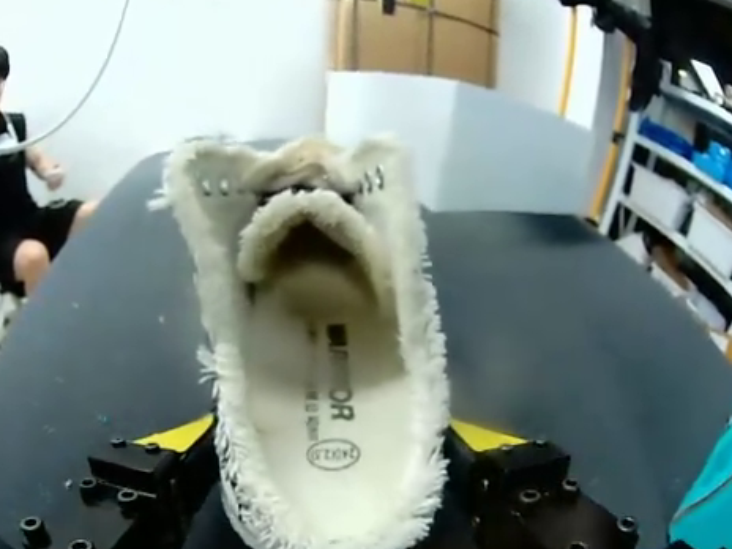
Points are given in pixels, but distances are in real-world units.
From pixel [268, 68], how far is pixel [196, 188]?
Answer:
55.7 inches
which is nearer, pixel [357, 540] or pixel [139, 171]
Answer:
pixel [357, 540]
the depth at pixel [196, 188]?
Answer:
4.2 inches
Which is the more distant of pixel [606, 379] and pixel [130, 117]?
Answer:
pixel [130, 117]
From the camera, how far is pixel [268, 68]?
Answer:
46.7 inches
distance from camera to pixel [466, 161]?
Answer:
12.8 inches
